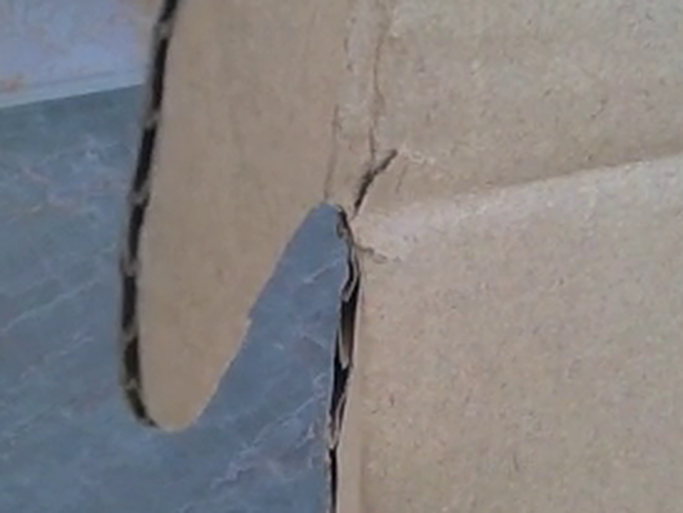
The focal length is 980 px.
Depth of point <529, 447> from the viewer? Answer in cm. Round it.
11
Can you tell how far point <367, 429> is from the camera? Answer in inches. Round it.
4
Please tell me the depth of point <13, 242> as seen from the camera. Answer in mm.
325
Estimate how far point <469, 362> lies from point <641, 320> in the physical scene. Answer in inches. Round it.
1
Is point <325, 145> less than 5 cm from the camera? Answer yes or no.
No.
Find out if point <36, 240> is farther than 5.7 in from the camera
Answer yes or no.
Yes.
